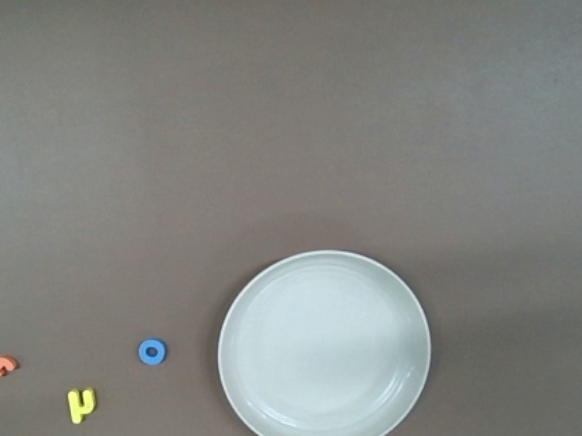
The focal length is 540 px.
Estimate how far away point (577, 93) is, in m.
0.479
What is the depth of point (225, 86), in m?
0.477
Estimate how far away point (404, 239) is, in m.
0.502
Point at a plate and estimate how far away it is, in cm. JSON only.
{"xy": [325, 343], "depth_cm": 51.8}
